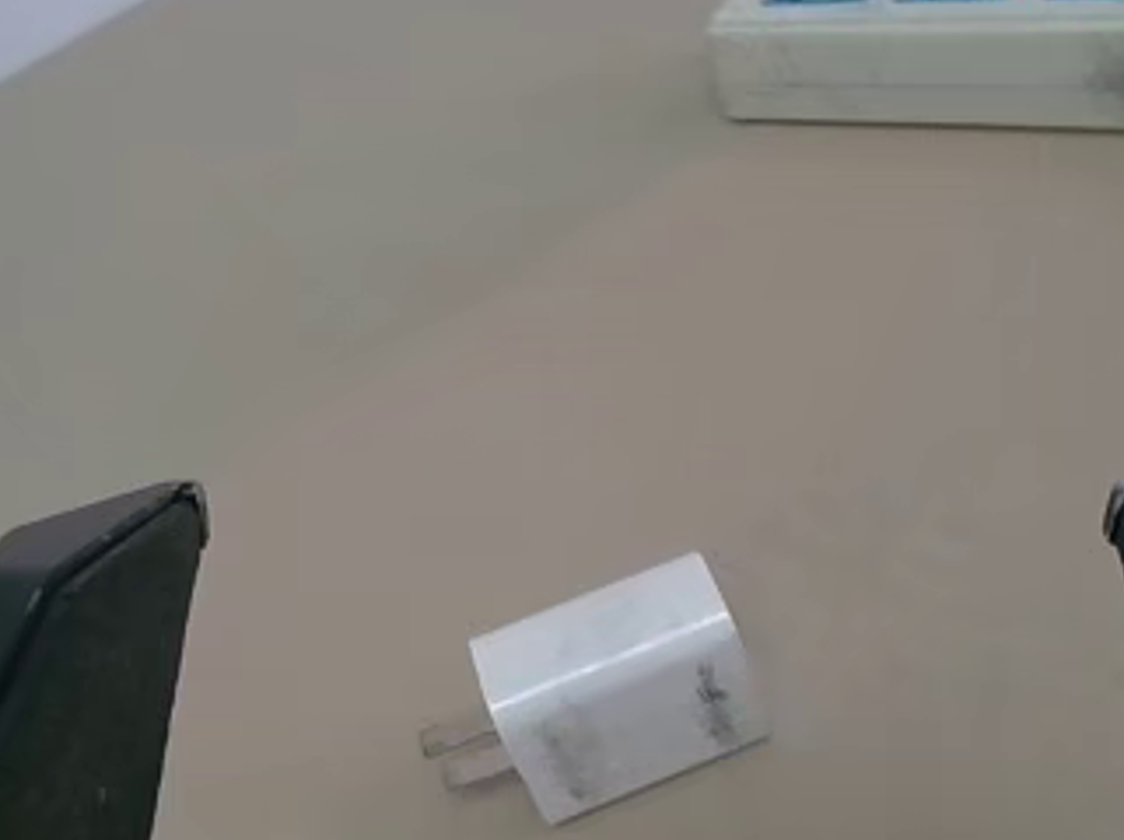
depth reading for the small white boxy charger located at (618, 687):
9 inches
